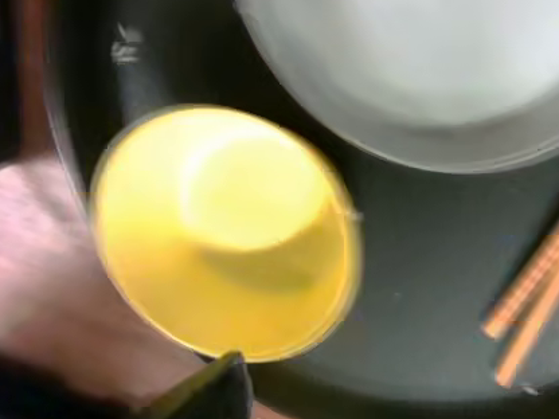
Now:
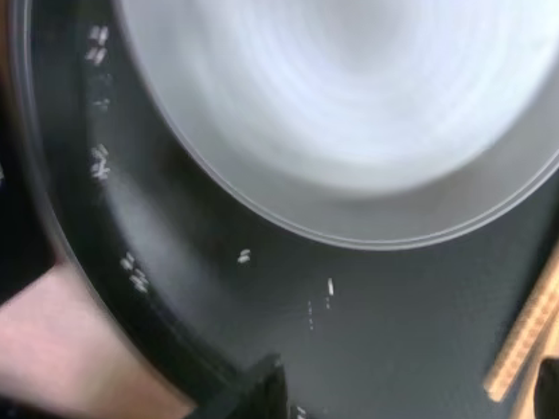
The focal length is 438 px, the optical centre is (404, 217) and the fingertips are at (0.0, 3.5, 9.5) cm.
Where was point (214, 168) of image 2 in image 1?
[290, 80]
